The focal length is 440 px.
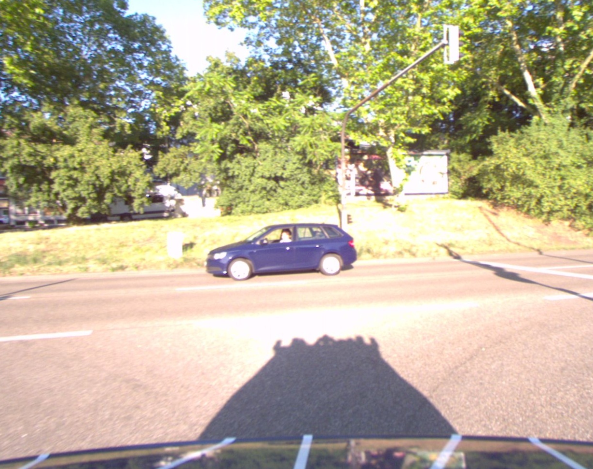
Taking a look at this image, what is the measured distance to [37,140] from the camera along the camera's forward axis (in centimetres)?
2203

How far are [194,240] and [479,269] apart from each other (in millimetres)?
10514

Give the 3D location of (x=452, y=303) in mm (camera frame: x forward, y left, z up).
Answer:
(8252, -2960, -1287)

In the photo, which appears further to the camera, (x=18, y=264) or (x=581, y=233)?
(x=581, y=233)

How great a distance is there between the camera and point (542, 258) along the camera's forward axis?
52.0ft

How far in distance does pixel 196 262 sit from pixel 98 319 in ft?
22.2

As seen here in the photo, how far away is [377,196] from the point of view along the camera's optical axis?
1089 inches

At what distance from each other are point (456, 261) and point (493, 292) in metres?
6.43

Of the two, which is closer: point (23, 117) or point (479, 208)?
point (23, 117)

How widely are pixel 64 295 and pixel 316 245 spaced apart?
20.5 ft

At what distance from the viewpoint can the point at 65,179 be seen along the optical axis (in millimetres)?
20382

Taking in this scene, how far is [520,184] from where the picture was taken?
21899mm

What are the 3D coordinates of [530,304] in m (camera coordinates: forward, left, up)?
(8.05, -4.33, -1.28)

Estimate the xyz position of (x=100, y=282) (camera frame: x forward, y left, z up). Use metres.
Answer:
(12.70, 5.54, -1.34)

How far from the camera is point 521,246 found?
18.2m

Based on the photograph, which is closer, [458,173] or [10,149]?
[10,149]

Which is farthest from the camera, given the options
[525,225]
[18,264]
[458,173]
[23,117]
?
[458,173]

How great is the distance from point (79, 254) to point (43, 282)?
3072 millimetres

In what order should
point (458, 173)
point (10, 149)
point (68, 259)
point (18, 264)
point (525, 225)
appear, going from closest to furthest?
point (18, 264) < point (68, 259) < point (10, 149) < point (525, 225) < point (458, 173)

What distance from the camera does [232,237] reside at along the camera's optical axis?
17.9 m

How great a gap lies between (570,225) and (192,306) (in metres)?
20.6

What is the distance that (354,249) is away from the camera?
39.6ft

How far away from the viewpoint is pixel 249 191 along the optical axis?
25449 millimetres
